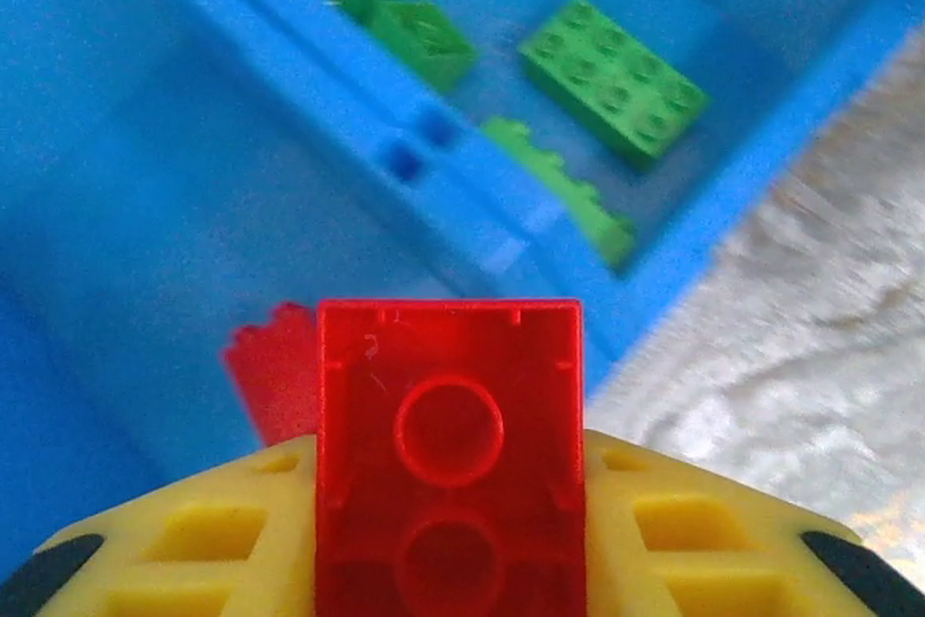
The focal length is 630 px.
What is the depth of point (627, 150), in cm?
23.0
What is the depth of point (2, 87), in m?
0.231
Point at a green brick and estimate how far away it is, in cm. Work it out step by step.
Pixel: (630, 98)
Edges: (545, 25), (677, 138)
Apparent size = sqrt((677 - 545)^2 + (138 - 25)^2) = 174 px
True size: about 6.4 cm
Depth = focal length * true size / apparent size = 630 * 6.4 / 174 = 23.2 cm
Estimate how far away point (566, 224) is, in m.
0.133
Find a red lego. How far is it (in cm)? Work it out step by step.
Pixel: (452, 492)
Edges: (318, 458), (582, 458)
Apparent size = 582 - 318 = 264 px
True size: about 3.0 cm
Depth = focal length * true size / apparent size = 630 * 3.0 / 264 = 7.2 cm
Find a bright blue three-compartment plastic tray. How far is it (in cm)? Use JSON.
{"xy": [166, 147], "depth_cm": 26.5}
